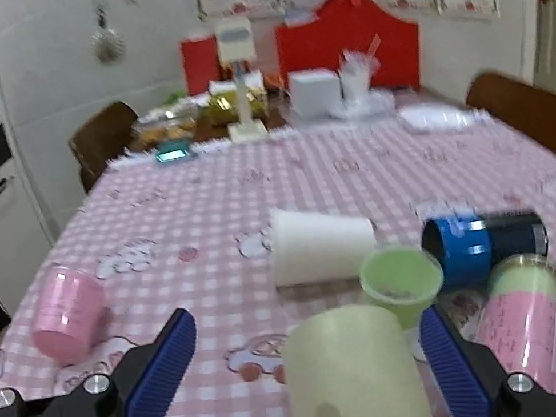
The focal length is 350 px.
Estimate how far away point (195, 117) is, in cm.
74.8
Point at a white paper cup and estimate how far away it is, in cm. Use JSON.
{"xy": [314, 248], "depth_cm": 28.5}
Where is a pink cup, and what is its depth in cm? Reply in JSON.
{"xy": [70, 312], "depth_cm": 23.8}
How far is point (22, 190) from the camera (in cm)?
105.6
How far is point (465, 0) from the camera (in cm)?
101.7
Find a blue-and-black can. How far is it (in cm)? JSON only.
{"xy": [467, 245], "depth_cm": 26.0}
